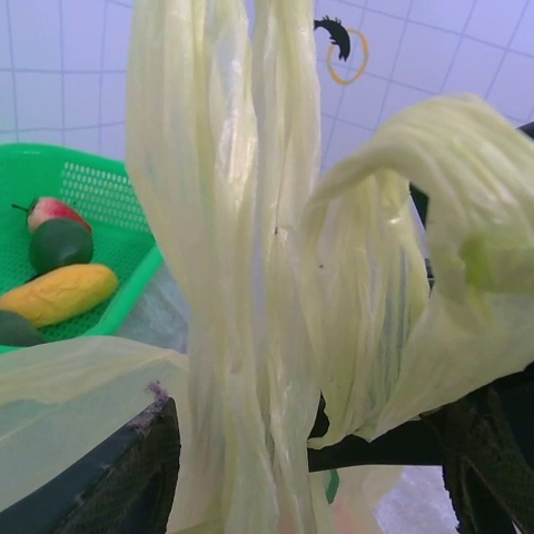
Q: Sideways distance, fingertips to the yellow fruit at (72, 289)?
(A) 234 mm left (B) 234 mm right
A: (A) 234 mm left
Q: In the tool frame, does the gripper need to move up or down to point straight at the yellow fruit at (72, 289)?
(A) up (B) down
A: (B) down
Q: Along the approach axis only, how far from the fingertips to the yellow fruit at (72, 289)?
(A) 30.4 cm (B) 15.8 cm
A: (A) 30.4 cm
